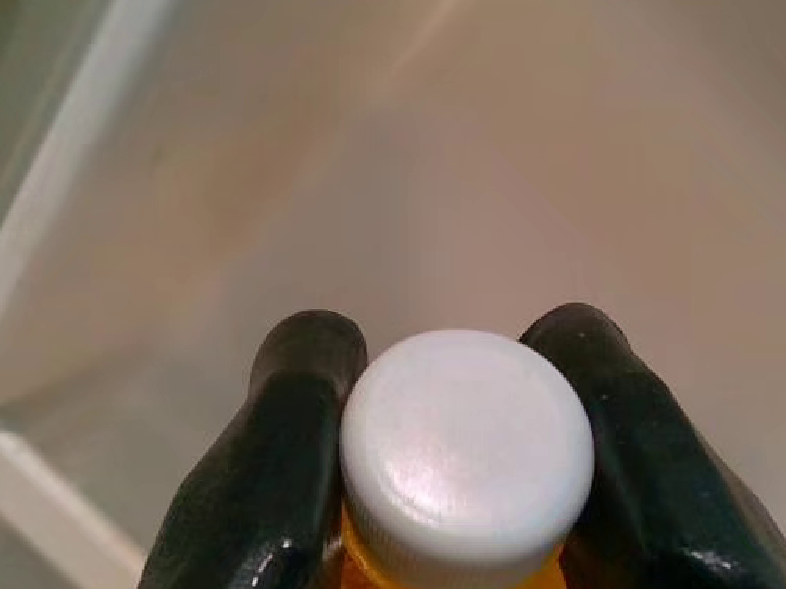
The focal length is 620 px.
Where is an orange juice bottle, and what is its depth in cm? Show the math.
Position in the image: (469, 435)
Endpoints: (346, 509), (574, 519)
Apparent size = sqrt((574 - 346)**2 + (519 - 509)**2) = 228 px
Physical size ~ 2.4 cm
Distance = focal length * physical size / apparent size = 620 * 2.4 / 228 = 6.5 cm
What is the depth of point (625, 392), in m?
0.070
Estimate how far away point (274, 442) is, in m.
0.063
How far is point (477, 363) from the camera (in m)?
0.071
